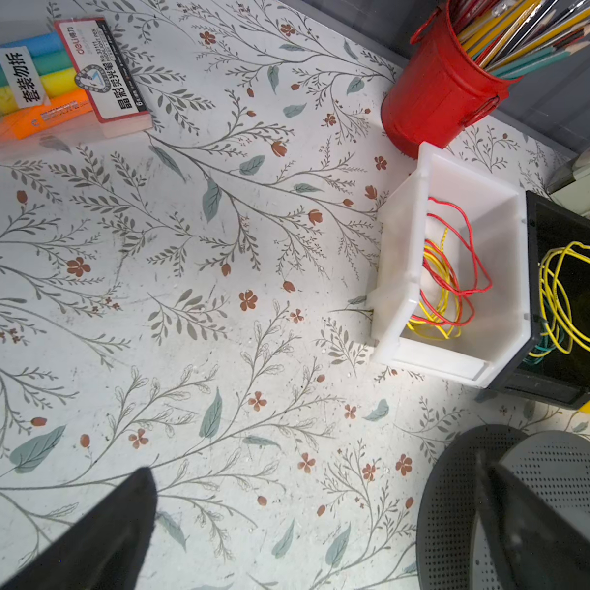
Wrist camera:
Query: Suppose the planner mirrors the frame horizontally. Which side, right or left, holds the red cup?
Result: Left
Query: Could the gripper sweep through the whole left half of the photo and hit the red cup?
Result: No
